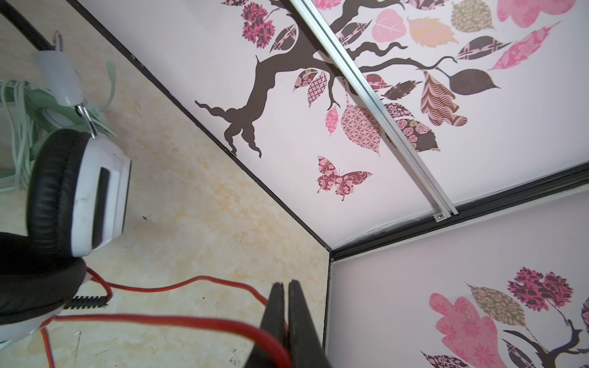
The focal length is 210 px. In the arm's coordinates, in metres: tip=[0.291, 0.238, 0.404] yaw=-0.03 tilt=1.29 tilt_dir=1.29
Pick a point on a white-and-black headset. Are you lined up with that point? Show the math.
White-and-black headset: at (78, 185)
Going straight down, the gripper lands at: (110, 350)
Offset right in the picture ≈ -0.103 m
Offset up in the picture ≈ 0.073 m
Picture right, in the arm's axes = (cos(yaw), sin(yaw)) = (cos(-0.03), sin(-0.03)) = (1.000, -0.030)
Picture up, in the arm's axes = (-sin(yaw), cos(yaw)) = (0.030, 1.000)
Move = offset right · picture right + offset up · picture up = -0.103 · (1.000, -0.030) + 0.073 · (0.030, 1.000) = (-0.101, 0.076) m
Goal = tip + move = (0.291, 0.238) + (-0.101, 0.076) = (0.190, 0.314) m
Distance to move = √((-0.101)² + 0.076²) = 0.126 m
Lined up (within 0.02 m)? 0.126 ≥ 0.02, so no
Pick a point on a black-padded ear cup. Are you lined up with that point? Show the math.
Black-padded ear cup: at (54, 178)
Going straight down, the gripper lands at: (110, 350)
Offset right in the picture ≈ -0.117 m
Offset up in the picture ≈ 0.073 m
Picture right, in the arm's axes = (cos(yaw), sin(yaw)) = (cos(-0.03), sin(-0.03)) = (1.000, -0.030)
Picture up, in the arm's axes = (-sin(yaw), cos(yaw)) = (0.030, 1.000)
Move = offset right · picture right + offset up · picture up = -0.117 · (1.000, -0.030) + 0.073 · (0.030, 1.000) = (-0.115, 0.077) m
Goal = tip + move = (0.291, 0.238) + (-0.115, 0.077) = (0.176, 0.315) m
Distance to move = √((-0.115)² + 0.077²) = 0.138 m
Lined up (within 0.02 m)? 0.138 ≥ 0.02, so no
